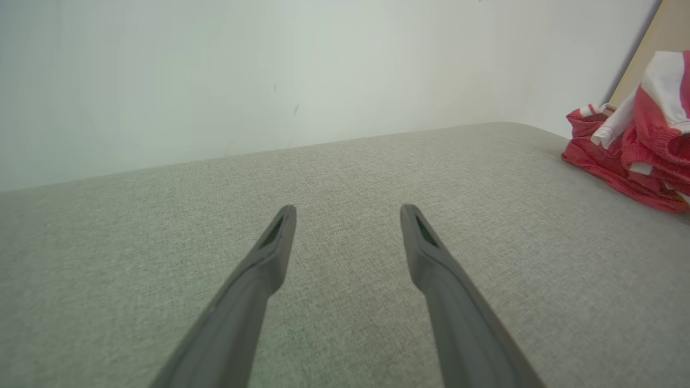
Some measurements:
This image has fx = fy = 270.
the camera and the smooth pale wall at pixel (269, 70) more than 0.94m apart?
no
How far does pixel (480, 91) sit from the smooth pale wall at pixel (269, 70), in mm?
Approximately 479mm.
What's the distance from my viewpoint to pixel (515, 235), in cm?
19.1cm, roughly.
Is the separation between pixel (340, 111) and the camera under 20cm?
no
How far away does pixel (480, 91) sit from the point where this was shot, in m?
0.600m.
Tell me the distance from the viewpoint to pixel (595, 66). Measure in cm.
It's about 75.9cm away.
